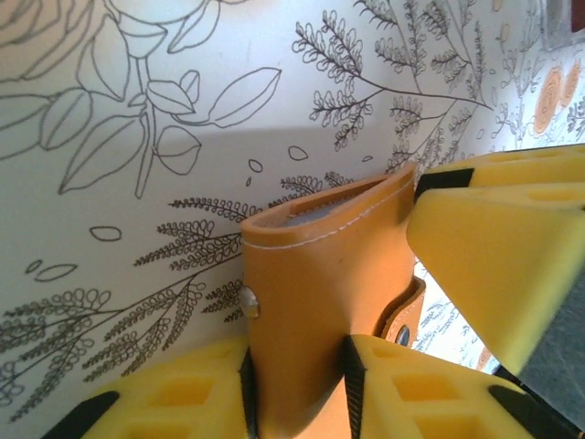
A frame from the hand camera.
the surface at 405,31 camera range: 4.1 inches.
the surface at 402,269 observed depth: 4.4 inches.
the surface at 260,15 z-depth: 2.9 inches.
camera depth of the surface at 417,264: 6.1 inches.
